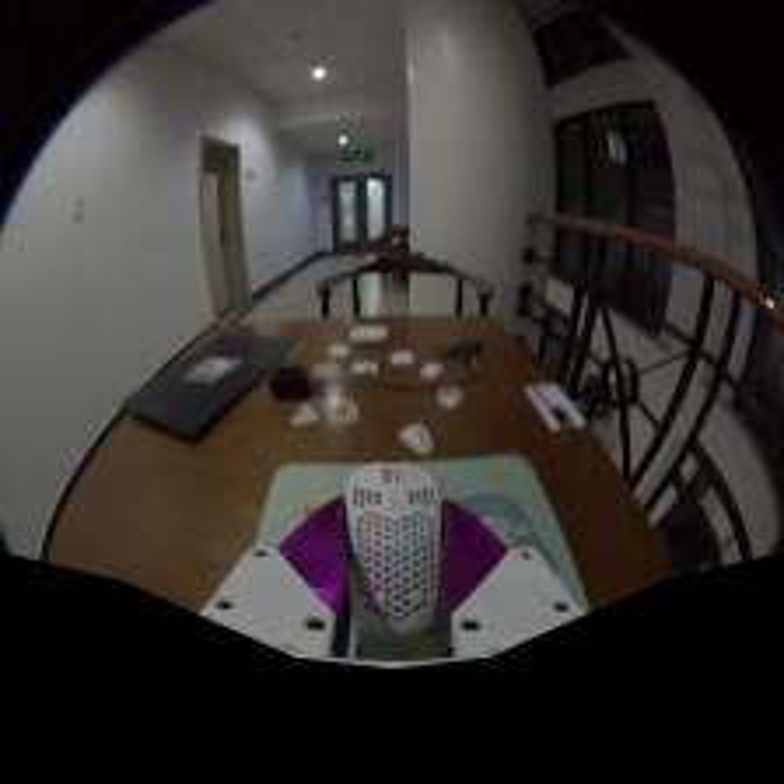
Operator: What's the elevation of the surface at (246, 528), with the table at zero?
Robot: roughly 0.0 in
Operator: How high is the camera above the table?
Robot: roughly 9.0 in
